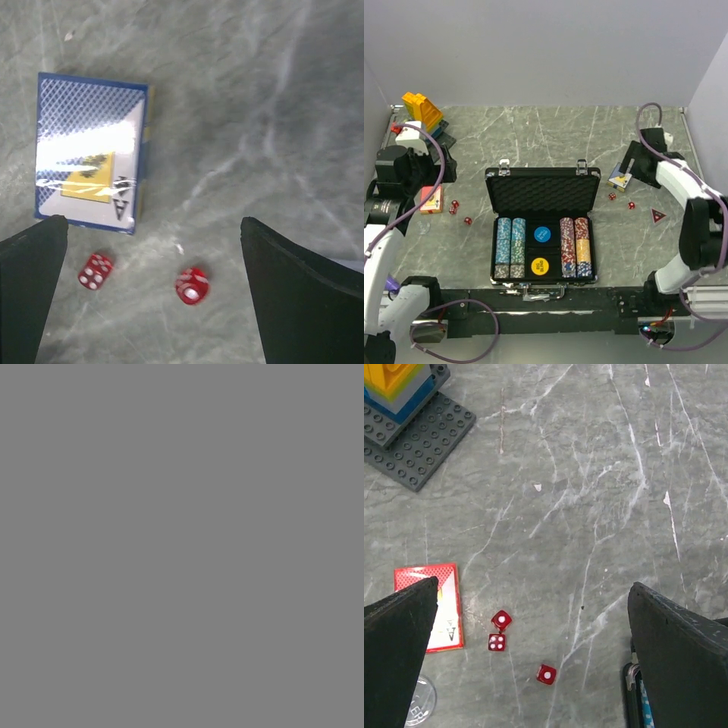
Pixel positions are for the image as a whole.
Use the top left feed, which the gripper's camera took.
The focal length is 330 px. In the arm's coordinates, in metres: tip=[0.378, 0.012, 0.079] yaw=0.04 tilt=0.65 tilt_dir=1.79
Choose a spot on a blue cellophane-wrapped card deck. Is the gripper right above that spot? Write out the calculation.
Blue cellophane-wrapped card deck: at (91, 151)
Where the gripper would land: (170, 185)
Gap right in the picture ≈ -0.044 m
Gap up in the picture ≈ 0.024 m
Picture right, in the arm's axes = (cos(yaw), sin(yaw)) = (cos(0.04), sin(0.04)) = (0.999, 0.040)
Picture up, in the arm's axes = (-sin(yaw), cos(yaw)) = (-0.040, 0.999)
Move = gap right * picture right + gap up * picture up = -0.044 * (0.999, 0.040) + 0.024 * (-0.040, 0.999) = (-0.045, 0.022) m
New position = tip + move = (0.378, 0.012) + (-0.045, 0.022) = (0.333, 0.034) m
Length of the move = sqrt((-0.045)^2 + 0.022^2) = 0.050 m
Lined up (within 0.02 m)? 0.050 >= 0.02, so no
